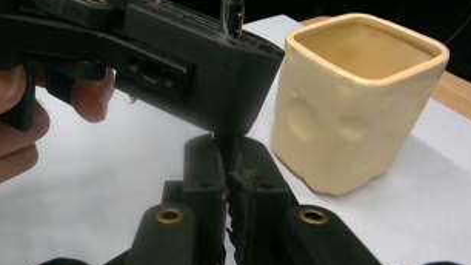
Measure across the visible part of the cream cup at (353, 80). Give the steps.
Physical size ≈ 13.6 cm
Edge pixels: (310, 187), (379, 19)
Size in the image = √((379 - 310)² + (187 - 19)²) = 182 px
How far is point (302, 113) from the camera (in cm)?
23.9
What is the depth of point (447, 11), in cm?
125.6
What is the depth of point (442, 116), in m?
0.333
